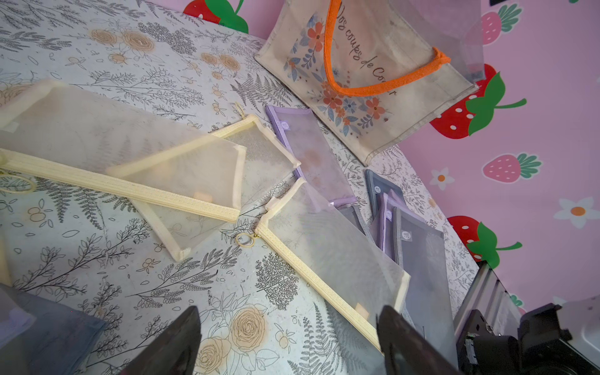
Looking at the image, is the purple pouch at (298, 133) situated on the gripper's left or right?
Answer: right
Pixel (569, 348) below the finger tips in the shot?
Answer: yes
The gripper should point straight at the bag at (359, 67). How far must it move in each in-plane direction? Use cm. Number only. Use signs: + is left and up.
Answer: -11.5, +10.9
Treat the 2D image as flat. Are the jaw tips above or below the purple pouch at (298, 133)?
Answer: below
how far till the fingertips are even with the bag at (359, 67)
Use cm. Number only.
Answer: 35.1
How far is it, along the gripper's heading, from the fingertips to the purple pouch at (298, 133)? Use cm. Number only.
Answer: 35.1
